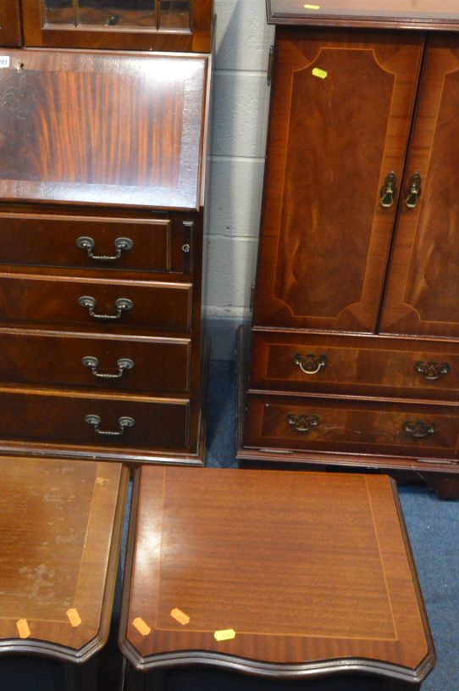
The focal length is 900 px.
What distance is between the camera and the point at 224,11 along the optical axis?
7.15 feet

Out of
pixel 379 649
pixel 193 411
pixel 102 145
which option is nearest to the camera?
pixel 379 649

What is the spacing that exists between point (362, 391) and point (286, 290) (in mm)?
352

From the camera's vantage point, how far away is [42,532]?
157 centimetres

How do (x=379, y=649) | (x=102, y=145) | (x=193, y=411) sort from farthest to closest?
1. (x=193, y=411)
2. (x=102, y=145)
3. (x=379, y=649)

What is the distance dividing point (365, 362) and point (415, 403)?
0.18 metres

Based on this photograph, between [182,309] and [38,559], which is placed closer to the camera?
[38,559]

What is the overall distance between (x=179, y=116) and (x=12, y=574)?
3.18 feet

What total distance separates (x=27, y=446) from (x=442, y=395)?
1042 millimetres

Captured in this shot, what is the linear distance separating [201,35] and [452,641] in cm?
144

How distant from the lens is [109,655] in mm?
1648

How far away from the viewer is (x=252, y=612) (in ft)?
4.86

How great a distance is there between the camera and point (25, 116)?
190cm

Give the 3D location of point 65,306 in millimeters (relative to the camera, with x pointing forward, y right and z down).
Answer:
(2082, -380, -92)

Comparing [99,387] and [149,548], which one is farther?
[99,387]

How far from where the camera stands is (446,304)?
213cm

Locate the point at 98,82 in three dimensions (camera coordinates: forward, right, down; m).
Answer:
(1.90, -0.29, -0.57)

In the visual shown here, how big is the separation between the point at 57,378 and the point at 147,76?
0.77m

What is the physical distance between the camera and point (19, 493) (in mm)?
1630

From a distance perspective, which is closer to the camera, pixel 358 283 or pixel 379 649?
pixel 379 649

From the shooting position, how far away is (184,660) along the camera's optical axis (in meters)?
1.42

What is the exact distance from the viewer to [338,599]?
151cm

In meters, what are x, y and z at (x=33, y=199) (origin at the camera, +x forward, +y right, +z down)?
(1.89, -0.42, -0.31)
